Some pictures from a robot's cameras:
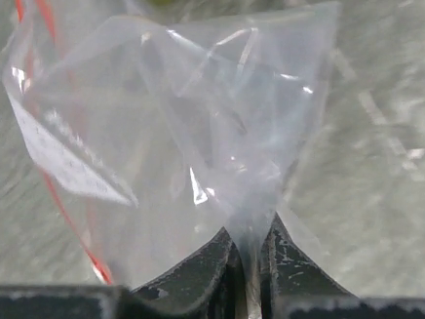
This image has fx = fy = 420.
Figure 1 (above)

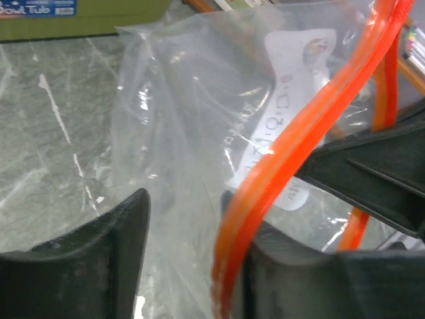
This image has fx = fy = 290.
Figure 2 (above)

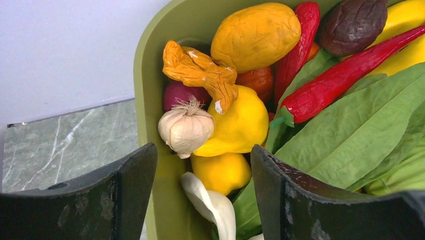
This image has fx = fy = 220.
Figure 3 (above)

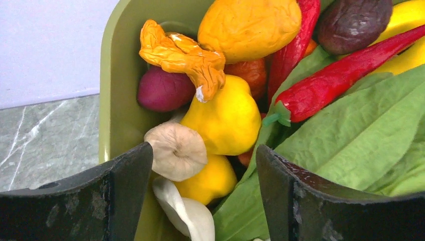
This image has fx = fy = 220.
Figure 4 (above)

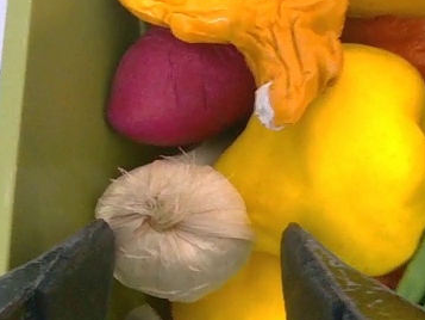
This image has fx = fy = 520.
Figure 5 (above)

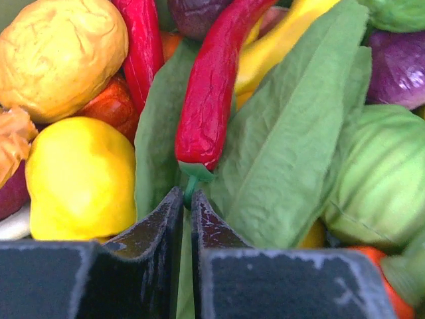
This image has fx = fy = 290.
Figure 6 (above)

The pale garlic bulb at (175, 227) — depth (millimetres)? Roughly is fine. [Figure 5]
150 millimeters.

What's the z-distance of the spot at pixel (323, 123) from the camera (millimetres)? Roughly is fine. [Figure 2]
106 millimeters.

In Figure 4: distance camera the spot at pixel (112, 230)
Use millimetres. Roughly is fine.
91 millimeters.

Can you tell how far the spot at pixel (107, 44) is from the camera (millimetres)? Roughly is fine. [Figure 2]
404 millimeters.

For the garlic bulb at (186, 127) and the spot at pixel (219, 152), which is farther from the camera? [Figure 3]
The spot at pixel (219, 152).

